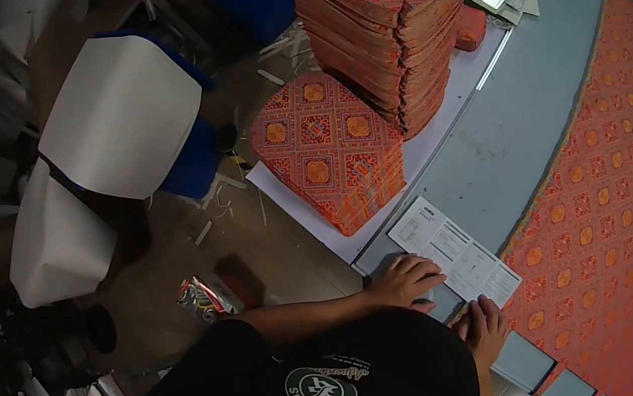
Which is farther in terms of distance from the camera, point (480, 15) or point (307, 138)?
point (480, 15)

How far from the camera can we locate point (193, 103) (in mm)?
1214

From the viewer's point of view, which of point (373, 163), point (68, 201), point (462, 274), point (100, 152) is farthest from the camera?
point (68, 201)

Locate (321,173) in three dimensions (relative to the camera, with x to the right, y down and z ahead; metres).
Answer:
(0.007, -0.036, 0.463)

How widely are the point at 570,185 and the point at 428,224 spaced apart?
334 millimetres

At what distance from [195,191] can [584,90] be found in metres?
1.90

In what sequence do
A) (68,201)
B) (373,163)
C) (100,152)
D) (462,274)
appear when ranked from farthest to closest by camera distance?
(68,201) → (100,152) → (462,274) → (373,163)

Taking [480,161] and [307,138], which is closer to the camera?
[307,138]

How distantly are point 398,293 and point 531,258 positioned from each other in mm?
277

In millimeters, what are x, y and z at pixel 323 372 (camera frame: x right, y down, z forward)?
(8, 186, 291)

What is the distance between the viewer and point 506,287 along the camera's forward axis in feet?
1.62

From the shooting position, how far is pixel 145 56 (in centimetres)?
100.5

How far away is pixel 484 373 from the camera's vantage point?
0.43 m

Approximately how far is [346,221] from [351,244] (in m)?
0.13

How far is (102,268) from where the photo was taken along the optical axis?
1486 mm

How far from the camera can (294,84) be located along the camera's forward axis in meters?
0.51

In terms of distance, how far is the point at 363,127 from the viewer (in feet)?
1.51

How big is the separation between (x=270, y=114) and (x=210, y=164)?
4.671 feet

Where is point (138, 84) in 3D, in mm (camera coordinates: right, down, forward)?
(-704, -424, 1009)

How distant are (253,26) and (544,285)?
202.4cm

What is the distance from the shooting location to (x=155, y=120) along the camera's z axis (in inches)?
42.25

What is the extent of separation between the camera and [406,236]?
22.78 inches
